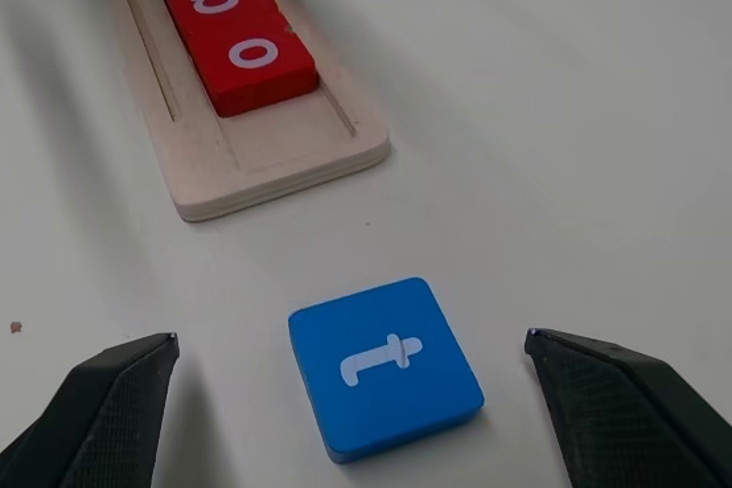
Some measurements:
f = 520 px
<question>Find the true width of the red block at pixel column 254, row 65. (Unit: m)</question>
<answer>0.033 m</answer>
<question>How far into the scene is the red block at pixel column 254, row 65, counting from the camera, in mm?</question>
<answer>157 mm</answer>
